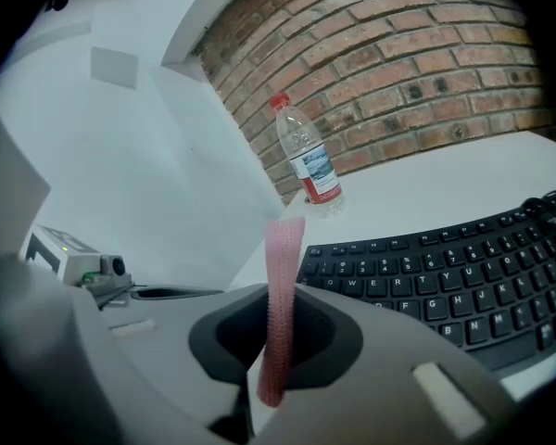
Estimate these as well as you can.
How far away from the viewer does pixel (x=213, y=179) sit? Approx. 38 cm
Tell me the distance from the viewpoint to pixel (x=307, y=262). Approx. 16 cm
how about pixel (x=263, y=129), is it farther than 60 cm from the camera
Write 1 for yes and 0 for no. 0
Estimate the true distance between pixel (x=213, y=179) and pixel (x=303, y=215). Approx. 28 cm
